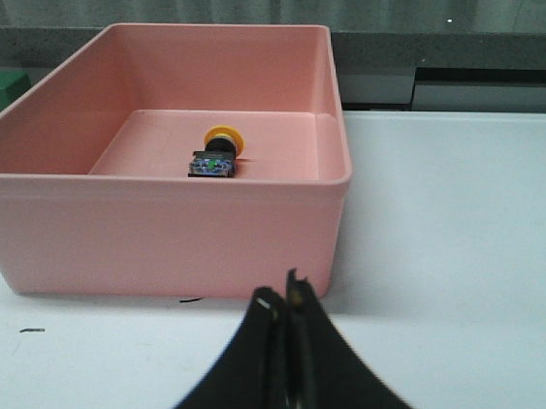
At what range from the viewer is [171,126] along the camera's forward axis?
53.6 centimetres

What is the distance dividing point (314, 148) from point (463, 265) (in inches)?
7.83

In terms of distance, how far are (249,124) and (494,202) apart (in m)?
0.27

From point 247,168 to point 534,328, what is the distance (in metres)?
0.27

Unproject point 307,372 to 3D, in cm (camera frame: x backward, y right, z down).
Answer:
(-7.7, 0.6, 2.7)

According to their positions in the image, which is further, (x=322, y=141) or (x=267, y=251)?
(x=322, y=141)

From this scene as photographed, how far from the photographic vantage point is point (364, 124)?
1.795 ft

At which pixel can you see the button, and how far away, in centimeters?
(218, 150), 43.4 centimeters

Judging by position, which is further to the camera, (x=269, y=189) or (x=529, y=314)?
(x=529, y=314)

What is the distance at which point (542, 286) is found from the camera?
1.103 feet

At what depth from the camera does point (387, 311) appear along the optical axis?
317mm

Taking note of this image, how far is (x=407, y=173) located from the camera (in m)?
0.46

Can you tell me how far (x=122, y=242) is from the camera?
294mm

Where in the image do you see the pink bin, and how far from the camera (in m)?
(163, 222), 0.281 m

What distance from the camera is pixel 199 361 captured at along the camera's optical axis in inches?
11.30

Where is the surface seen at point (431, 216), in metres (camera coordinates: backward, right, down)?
(-0.403, 0.133, 0.010)

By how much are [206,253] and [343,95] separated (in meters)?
0.35

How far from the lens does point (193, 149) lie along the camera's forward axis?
492mm
